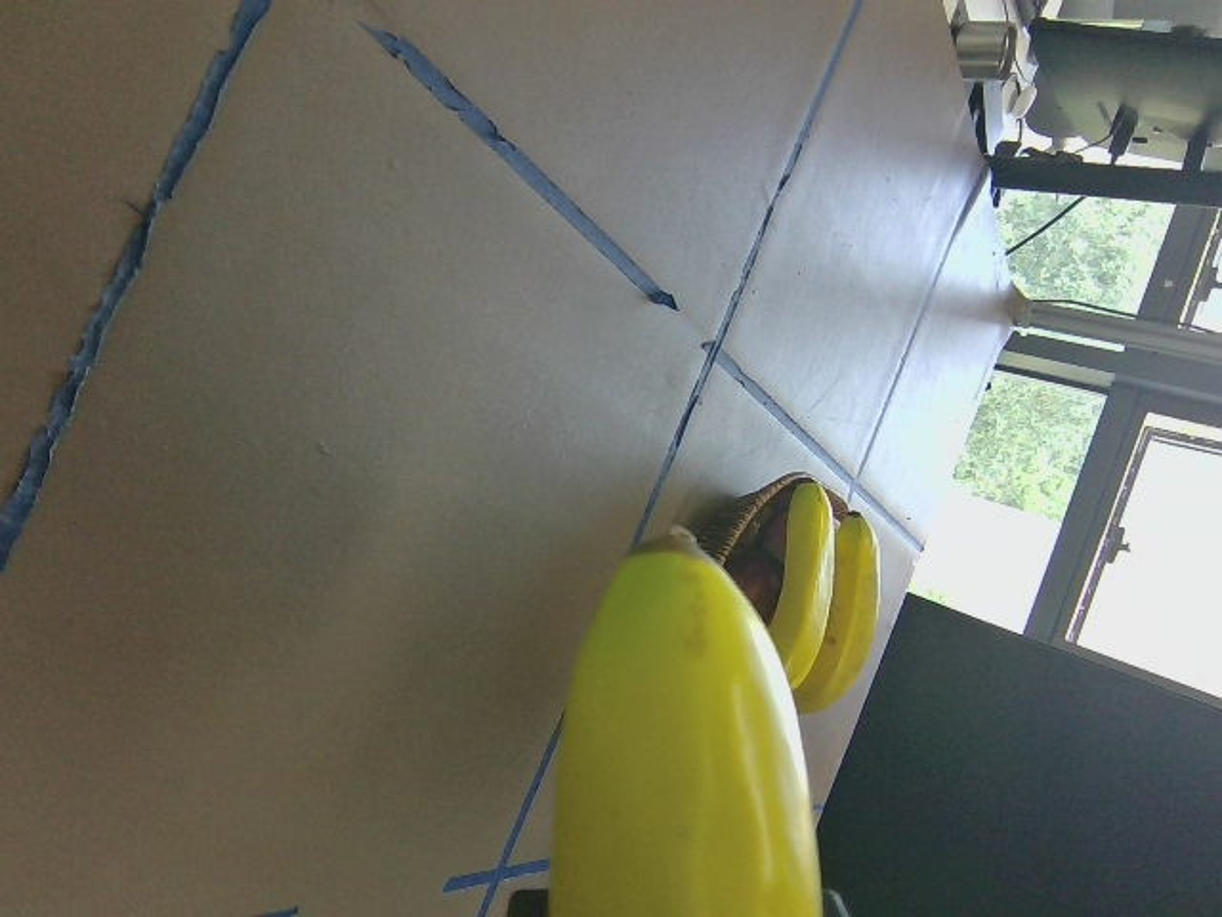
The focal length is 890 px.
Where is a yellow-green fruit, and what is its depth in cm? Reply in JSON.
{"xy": [842, 658], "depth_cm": 72.0}
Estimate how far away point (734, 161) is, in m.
0.59
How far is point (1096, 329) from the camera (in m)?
1.26
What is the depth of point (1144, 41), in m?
0.87
